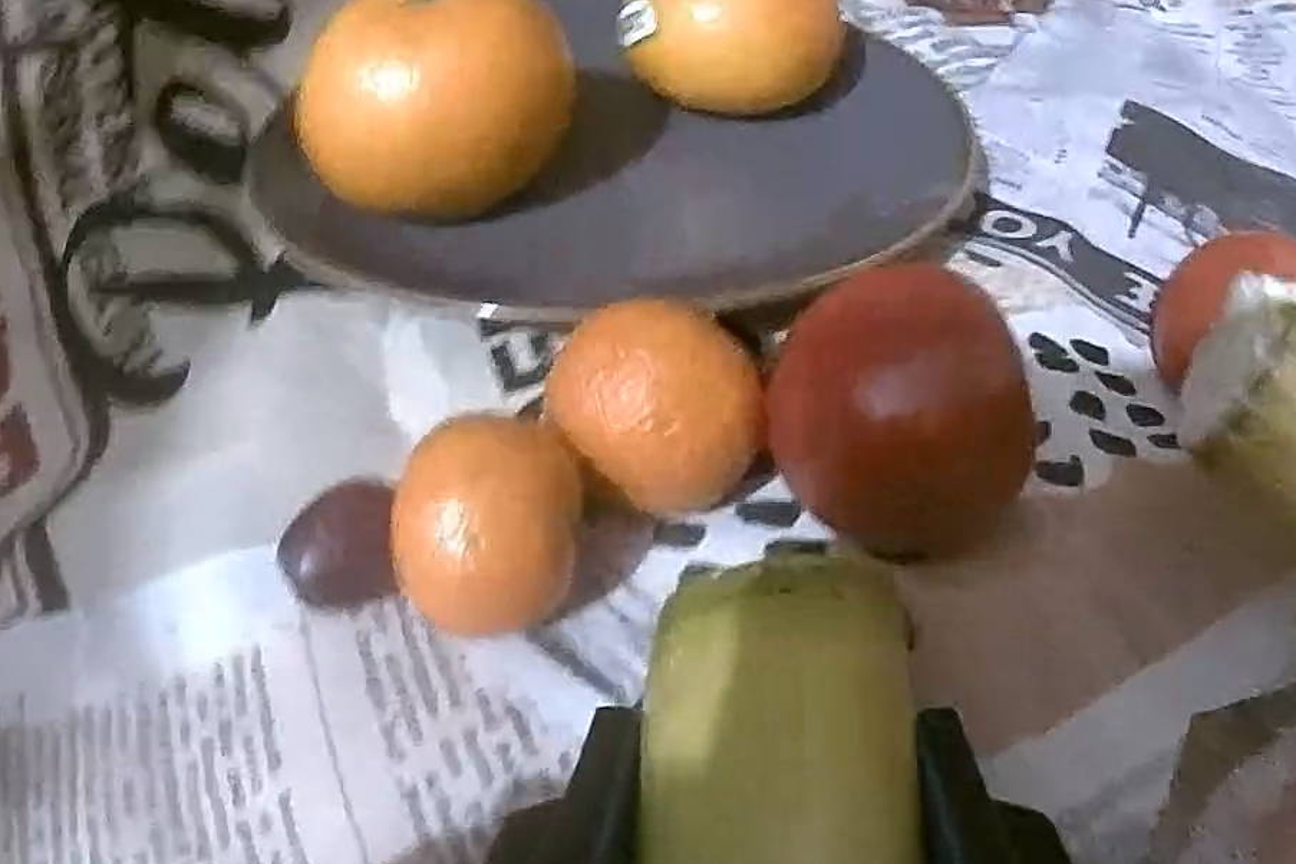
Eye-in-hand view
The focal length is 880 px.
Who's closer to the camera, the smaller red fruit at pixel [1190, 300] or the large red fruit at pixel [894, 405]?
large red fruit
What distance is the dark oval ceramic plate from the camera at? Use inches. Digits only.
8.2
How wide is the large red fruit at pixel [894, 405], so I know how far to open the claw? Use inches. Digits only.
1.6
